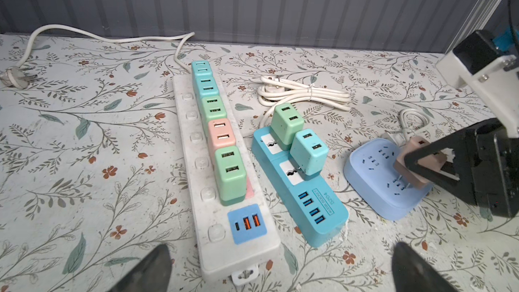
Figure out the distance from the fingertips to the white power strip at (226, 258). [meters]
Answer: 0.157 meters
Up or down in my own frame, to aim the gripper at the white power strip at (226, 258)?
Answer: down
